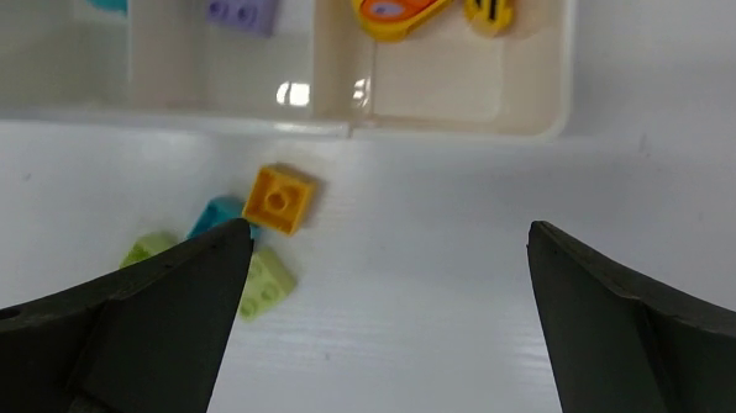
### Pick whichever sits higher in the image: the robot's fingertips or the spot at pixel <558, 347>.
The robot's fingertips

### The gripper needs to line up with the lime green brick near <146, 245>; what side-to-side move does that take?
Left by 15 cm

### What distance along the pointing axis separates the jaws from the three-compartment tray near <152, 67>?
13 cm

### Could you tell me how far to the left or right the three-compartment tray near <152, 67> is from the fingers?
Left by 13 cm

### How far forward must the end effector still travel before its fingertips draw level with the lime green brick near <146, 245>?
7 cm

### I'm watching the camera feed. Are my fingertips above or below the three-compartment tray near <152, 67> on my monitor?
Below

